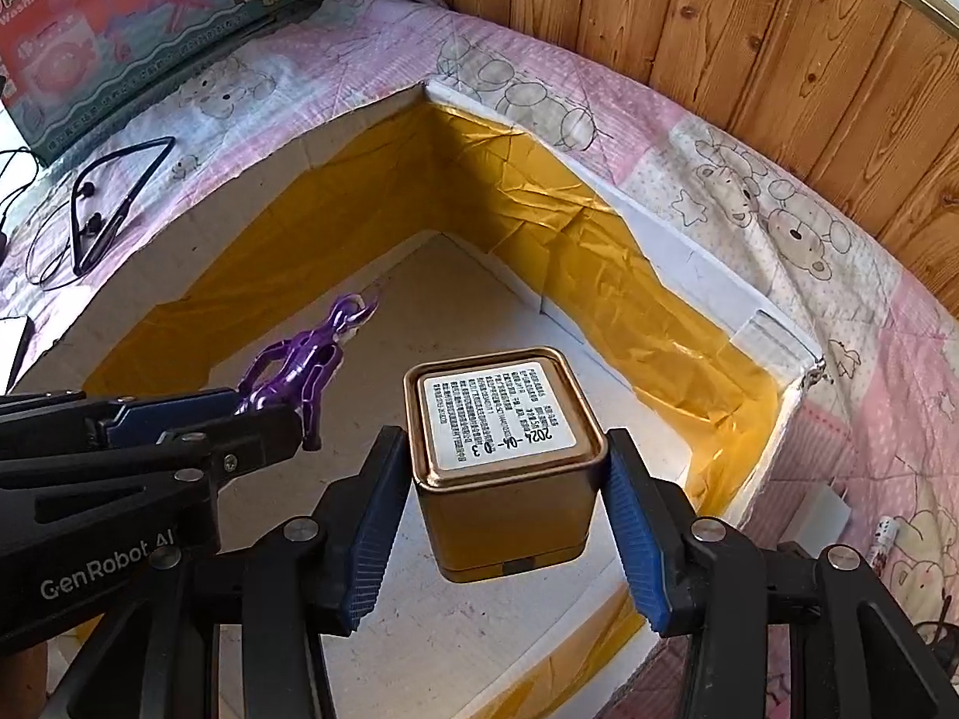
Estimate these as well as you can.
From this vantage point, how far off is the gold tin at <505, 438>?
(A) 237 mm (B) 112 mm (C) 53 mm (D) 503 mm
(B)
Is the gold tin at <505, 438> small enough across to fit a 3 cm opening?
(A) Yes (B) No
(B)
